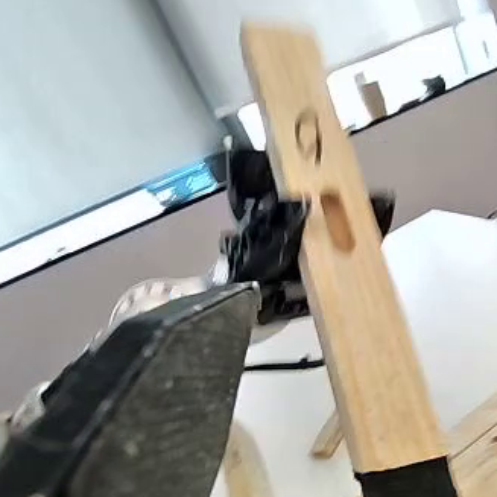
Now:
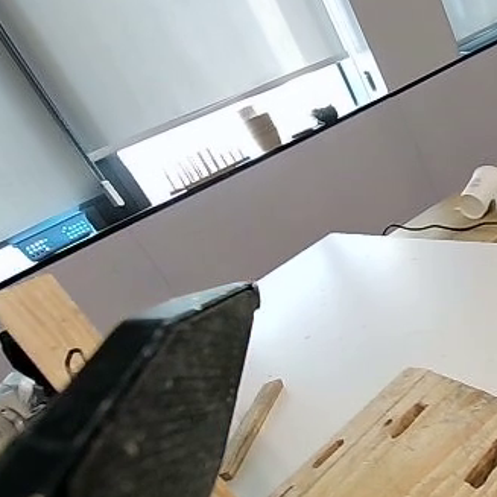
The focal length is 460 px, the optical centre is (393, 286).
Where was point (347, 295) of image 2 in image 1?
[448, 282]
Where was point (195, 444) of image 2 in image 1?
on the gripper
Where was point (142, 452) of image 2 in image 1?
on the gripper
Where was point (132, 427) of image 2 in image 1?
on the gripper
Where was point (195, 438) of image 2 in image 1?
on the gripper
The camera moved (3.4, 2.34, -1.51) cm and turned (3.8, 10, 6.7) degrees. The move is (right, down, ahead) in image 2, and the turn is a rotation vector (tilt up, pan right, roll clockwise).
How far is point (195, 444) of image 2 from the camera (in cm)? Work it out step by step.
In image 1: it moves with the camera, so can't triangulate
Depth by eye ≈ 7.5 cm
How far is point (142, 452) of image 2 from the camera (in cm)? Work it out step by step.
In image 1: it moves with the camera, so can't triangulate
Depth by eye ≈ 6.5 cm
